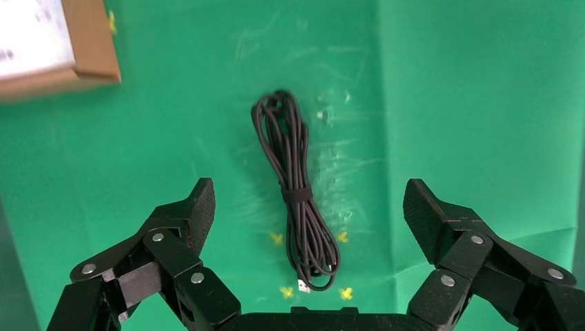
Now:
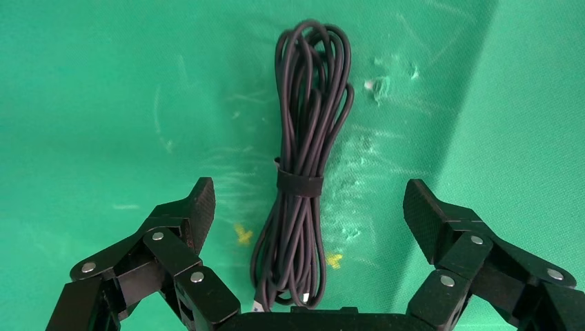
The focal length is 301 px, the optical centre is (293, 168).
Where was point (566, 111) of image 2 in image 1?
[460, 84]
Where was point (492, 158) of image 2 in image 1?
[422, 133]
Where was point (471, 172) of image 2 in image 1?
[411, 147]
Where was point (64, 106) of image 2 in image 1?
[143, 192]
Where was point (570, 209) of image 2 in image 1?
[494, 149]
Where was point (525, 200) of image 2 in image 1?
[458, 153]
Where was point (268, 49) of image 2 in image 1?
[247, 115]
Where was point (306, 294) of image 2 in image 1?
[329, 265]
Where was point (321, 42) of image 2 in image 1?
[278, 101]
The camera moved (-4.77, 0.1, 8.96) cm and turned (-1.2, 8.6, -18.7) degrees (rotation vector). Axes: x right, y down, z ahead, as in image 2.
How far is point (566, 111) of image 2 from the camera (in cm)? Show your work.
In image 1: (460, 84)
Lens distortion: small
Corrected for the turn = (460, 84) rotated by (1.2, -8.6, 18.7) degrees = (424, 131)
Shift in x = 424 - 566 = -142 px
Pixels from centre = 424 - 293 = 131 px
Depth = (focal length · move right - pixels from centre · move ahead) / shift = (301 · (-4.77) - 131 · 8.96) / (-142) = (-1435.77 - 1173.76) / (-142) = -2609.53 / (-142) = 18.4 cm
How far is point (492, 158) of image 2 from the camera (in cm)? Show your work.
In image 1: (422, 133)
Lens distortion: small
Corrected for the turn = (422, 133) rotated by (1.2, -8.6, 18.7) degrees = (377, 163)
Shift in x = 377 - 492 = -115 px
Pixels from centre = 377 - 293 = 84 px
Depth = (focal length · move right - pixels from centre · move ahead) / shift = (301 · (-4.77) - 84 · 8.96) / (-115) = (-1435.77 - 752.64) / (-115) = -2188.41 / (-115) = 19.0 cm
